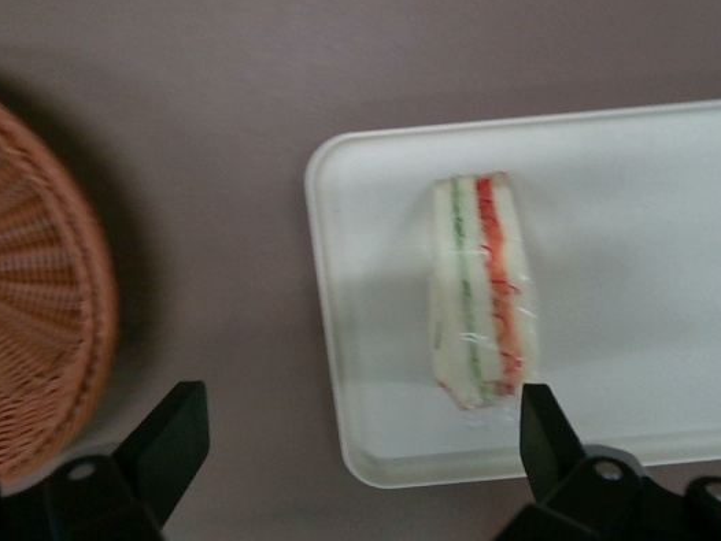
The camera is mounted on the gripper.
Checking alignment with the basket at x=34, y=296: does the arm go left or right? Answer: Left.
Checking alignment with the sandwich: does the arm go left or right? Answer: Right.
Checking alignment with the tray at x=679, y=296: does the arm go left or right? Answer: Right.
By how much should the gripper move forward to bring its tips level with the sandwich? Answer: 14.4 centimeters.
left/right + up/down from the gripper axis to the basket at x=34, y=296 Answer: Left 24.1 centimeters / down 3.2 centimeters.
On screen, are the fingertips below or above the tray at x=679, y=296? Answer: Below.
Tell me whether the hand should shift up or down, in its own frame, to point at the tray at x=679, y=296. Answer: Down.
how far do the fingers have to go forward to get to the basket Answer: 19.4 centimeters.
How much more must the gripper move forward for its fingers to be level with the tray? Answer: 20.8 centimeters.
